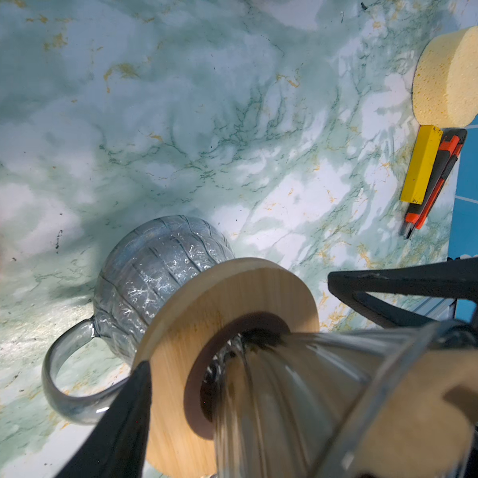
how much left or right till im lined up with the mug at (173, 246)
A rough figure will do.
left 2 cm

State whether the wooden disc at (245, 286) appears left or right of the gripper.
right

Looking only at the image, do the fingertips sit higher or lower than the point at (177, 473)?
higher

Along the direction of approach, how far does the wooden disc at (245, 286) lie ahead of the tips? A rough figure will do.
roughly 3 cm

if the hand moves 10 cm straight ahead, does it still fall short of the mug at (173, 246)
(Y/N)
N

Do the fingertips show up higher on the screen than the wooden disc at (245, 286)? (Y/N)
N

